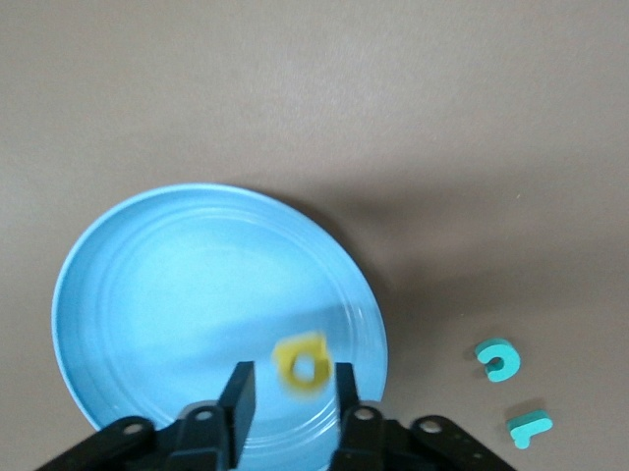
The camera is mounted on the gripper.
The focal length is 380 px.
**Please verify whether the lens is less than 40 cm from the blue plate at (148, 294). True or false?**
true

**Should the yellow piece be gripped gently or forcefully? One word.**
Gently

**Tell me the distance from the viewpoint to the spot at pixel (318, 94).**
20.4 cm

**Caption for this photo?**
A robot gripper hovers at a round plate with small colourful foam-like shapes nearby.

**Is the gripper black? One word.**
Yes

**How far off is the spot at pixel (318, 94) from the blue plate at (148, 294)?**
15.8 cm

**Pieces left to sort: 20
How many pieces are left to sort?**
20 pieces

